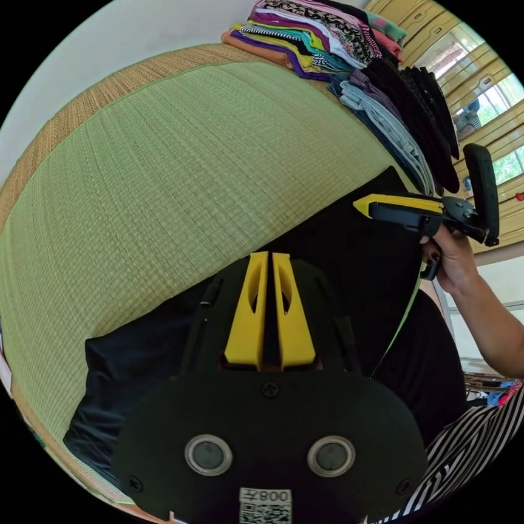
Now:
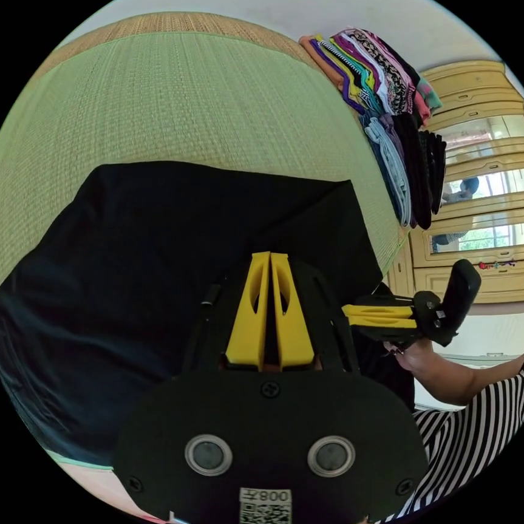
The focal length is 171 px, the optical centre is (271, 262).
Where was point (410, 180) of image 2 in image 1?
[417, 139]
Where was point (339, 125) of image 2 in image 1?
[305, 116]
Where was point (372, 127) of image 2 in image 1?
[347, 94]
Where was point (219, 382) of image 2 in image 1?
on the gripper
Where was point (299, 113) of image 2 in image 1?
[242, 140]
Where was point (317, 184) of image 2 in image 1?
[294, 236]
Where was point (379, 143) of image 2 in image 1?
[364, 109]
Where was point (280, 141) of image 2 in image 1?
[227, 205]
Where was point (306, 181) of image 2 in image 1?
[278, 242]
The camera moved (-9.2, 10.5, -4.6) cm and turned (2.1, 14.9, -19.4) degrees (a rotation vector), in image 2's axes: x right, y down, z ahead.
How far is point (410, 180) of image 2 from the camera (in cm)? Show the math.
Same point in image 1: (417, 139)
Lens distortion: too large to triangulate
Depth by eye ≈ 43.1 cm
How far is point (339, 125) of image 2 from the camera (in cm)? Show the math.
Same point in image 1: (305, 116)
Lens distortion: too large to triangulate
Depth by eye ≈ 35.4 cm
